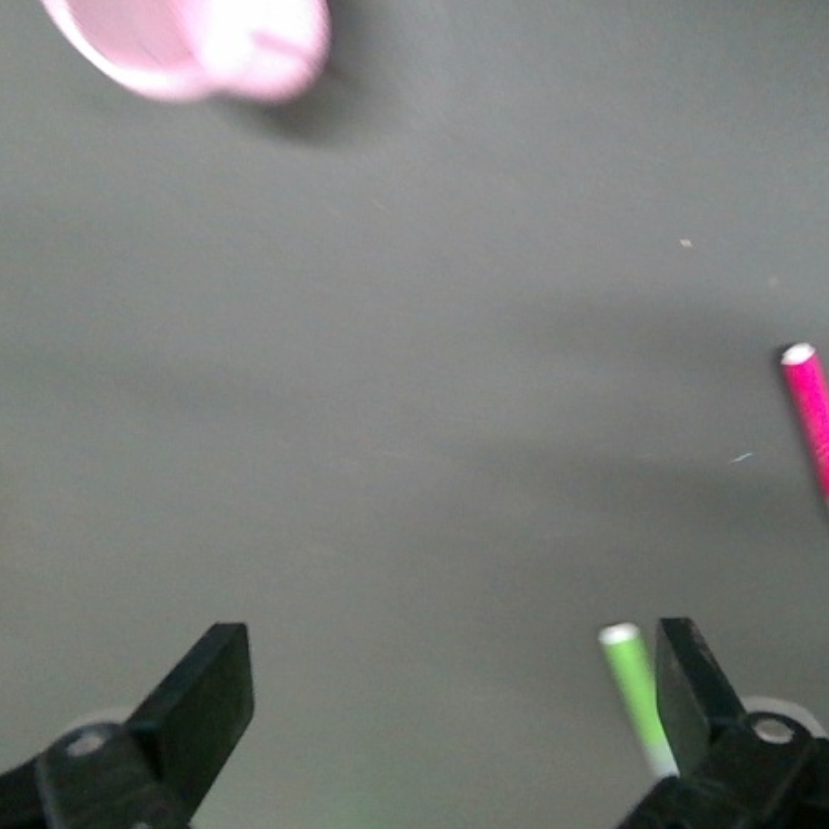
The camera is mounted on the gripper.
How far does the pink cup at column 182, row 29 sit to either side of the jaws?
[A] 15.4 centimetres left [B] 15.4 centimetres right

[A]

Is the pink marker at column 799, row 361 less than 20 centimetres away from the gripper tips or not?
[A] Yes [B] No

[B]

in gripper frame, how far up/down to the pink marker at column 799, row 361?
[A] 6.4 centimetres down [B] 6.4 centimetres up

[B]

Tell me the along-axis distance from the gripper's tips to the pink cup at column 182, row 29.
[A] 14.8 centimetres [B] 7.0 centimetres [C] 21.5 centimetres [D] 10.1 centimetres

[C]

